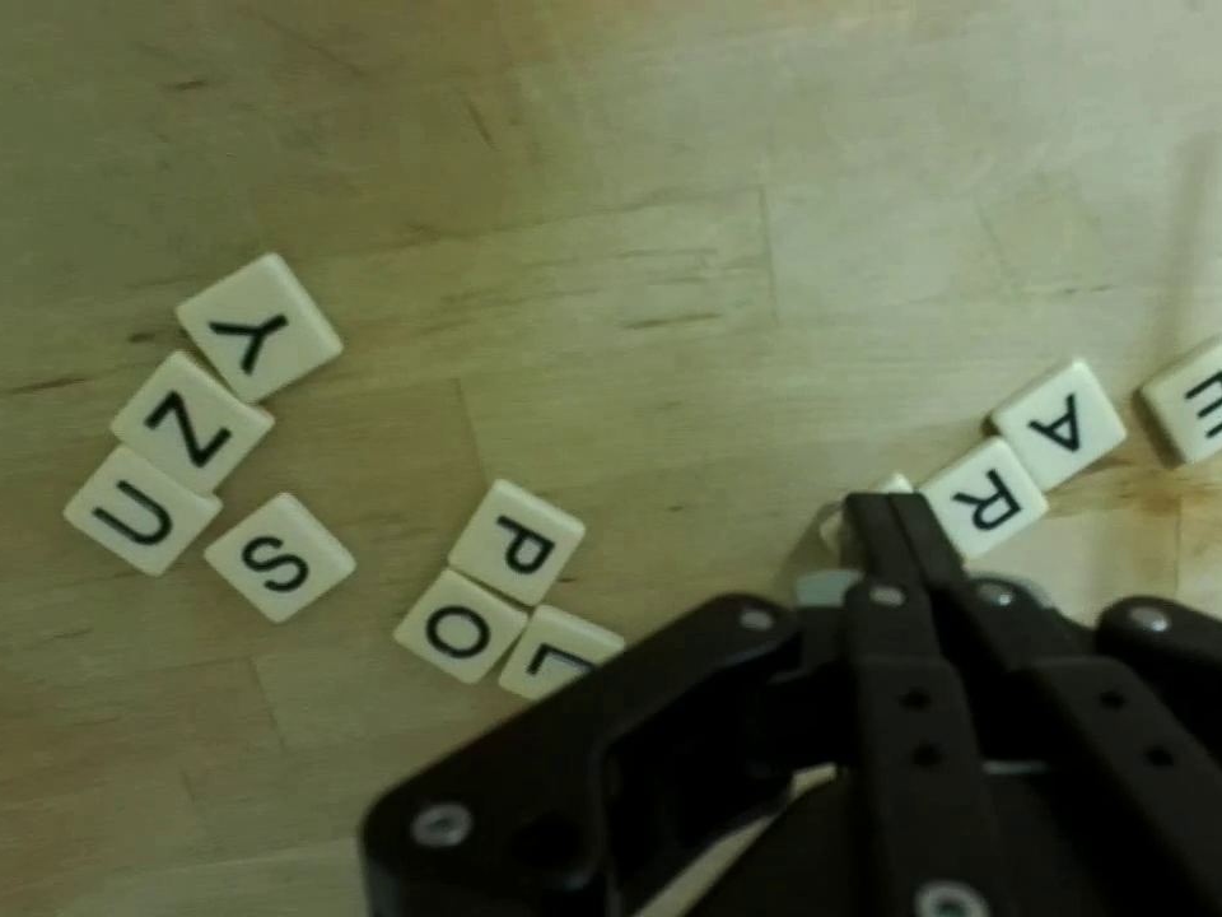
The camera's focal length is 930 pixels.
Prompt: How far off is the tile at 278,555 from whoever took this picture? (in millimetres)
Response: approximately 166 millimetres

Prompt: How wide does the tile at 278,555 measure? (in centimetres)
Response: approximately 2 centimetres

